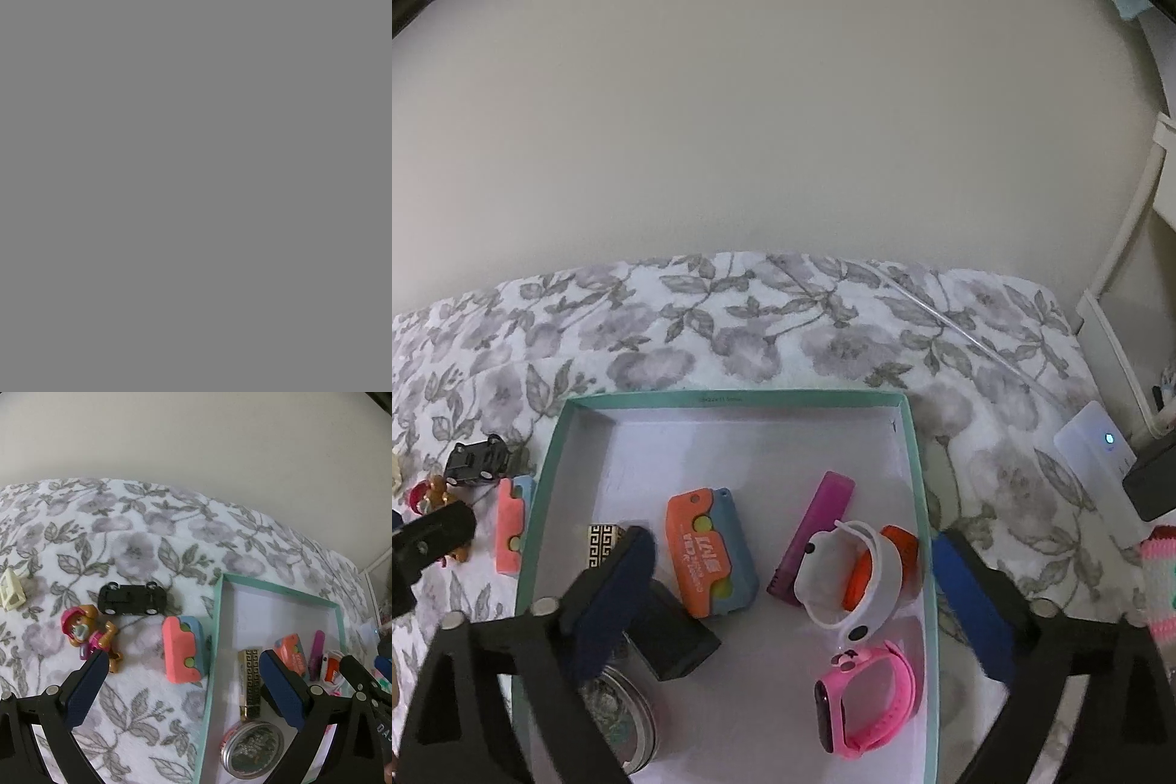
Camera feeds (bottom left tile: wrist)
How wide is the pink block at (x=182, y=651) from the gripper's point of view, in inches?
roughly 1.7 inches
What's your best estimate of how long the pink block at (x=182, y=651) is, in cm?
About 6.9 centimeters, I think.
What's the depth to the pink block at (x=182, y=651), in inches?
Close to 7.0 inches.
